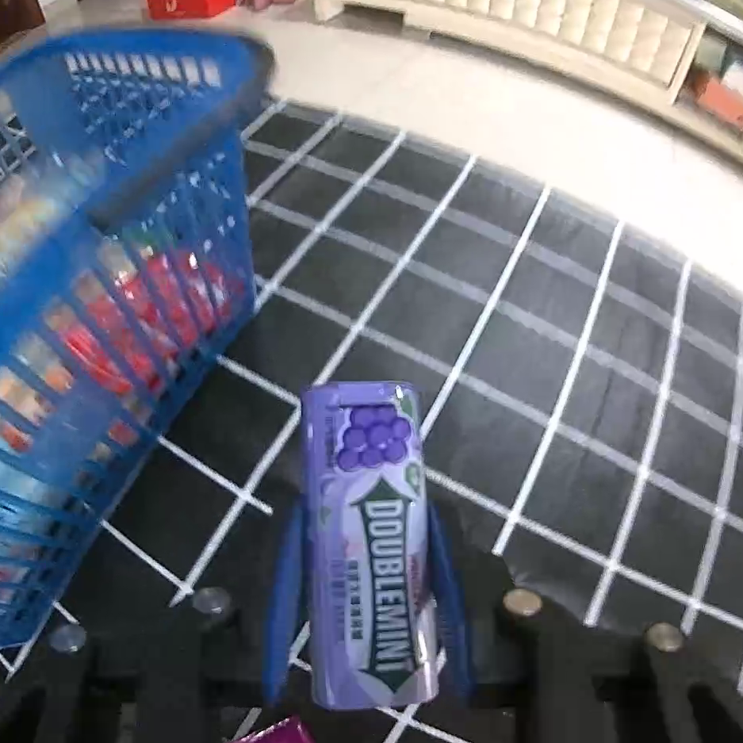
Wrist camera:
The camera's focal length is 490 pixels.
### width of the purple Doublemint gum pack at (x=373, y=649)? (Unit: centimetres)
2.5 centimetres

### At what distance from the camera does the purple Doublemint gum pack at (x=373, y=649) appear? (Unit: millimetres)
96 millimetres

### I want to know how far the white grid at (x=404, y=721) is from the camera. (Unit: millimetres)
152 millimetres

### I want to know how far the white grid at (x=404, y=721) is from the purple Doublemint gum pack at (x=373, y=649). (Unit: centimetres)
9.0 centimetres

